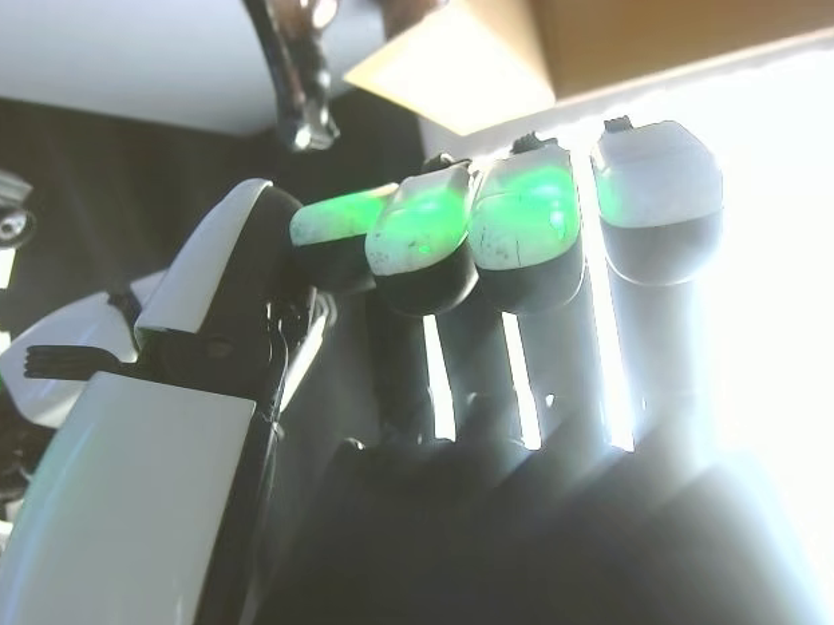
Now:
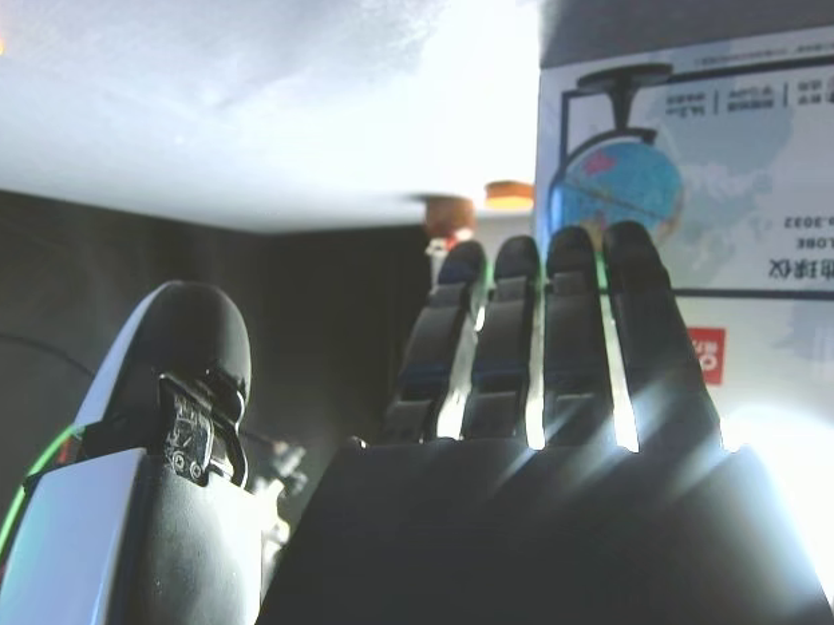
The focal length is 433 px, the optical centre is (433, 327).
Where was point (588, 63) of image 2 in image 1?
out of view
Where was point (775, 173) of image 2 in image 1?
out of view
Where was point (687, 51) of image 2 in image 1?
out of view
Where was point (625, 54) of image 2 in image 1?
out of view
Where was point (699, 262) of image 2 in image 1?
out of view
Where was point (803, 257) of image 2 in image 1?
out of view
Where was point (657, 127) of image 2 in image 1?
out of view
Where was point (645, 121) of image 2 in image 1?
out of view
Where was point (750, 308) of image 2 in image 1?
out of view
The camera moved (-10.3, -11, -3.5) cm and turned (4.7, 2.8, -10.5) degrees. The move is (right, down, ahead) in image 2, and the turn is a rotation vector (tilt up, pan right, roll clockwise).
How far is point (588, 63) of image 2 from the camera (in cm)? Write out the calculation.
Match in image 1: out of view, so can't triangulate
Estimated depth ≈ 19.6 cm
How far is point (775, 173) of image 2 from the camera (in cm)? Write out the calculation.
Match in image 1: out of view, so can't triangulate
Estimated depth ≈ 16.8 cm
